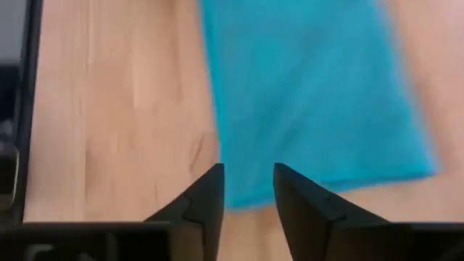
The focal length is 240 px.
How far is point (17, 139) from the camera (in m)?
0.207
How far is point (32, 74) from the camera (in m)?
0.227
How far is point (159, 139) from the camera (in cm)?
19.1
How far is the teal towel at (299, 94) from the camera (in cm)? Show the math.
Physical size: about 14.5 cm
Endpoints: (215, 105), (406, 81)
Size in the image = sqrt((406 - 215)^2 + (105 - 81)^2) = 193 px
Depth = focal length * physical size / size in the image = 240 * 14.5 / 193 = 18.0 cm
